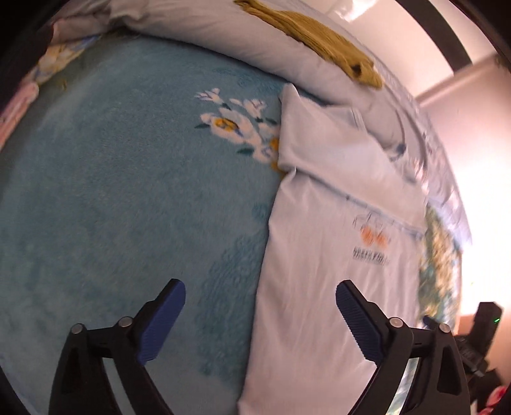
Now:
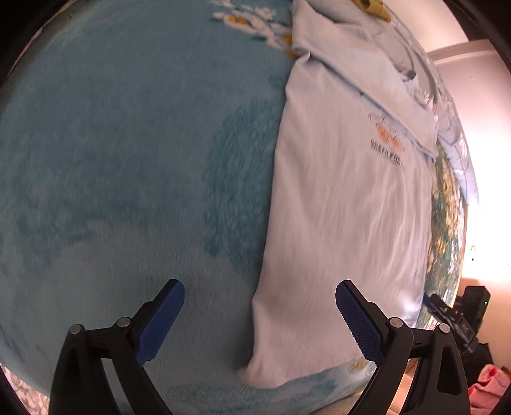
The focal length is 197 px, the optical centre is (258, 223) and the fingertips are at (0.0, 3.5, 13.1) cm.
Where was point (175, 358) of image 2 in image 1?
out of view
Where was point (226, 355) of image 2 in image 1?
out of view
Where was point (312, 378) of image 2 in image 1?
out of view
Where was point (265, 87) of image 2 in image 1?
[249, 222]
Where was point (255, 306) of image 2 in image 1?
[240, 405]
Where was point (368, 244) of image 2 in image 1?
[343, 348]
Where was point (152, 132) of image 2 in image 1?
[148, 279]
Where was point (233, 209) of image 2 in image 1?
[221, 344]
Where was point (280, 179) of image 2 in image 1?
[260, 318]
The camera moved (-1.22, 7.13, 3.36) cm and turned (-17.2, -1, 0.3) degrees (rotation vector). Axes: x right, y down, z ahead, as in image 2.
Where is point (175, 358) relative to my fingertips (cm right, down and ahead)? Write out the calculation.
Same point in image 1: out of view, so can't triangulate
Depth ≈ 13.2 cm
Right of the camera ≈ -7.3 cm
Down from the camera ≈ 11.9 cm
From the fingertips = (right, down, depth) - fingertips = (-7.3, 11.9, 13.2) - (0.0, 3.5, 13.1) = (-7.3, 8.4, 0.1) cm
Is that point where the fingertips would close? no
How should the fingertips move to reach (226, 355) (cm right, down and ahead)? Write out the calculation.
Same point in image 1: out of view, so can't triangulate
Depth ≈ 15.0 cm
Right of the camera ≈ -2.9 cm
Down from the camera ≈ 12.1 cm
From the fingertips = (right, down, depth) - fingertips = (-2.9, 12.1, 15.0) - (0.0, 3.5, 13.1) = (-2.9, 8.6, 1.9) cm
Is that point where the fingertips would close? no
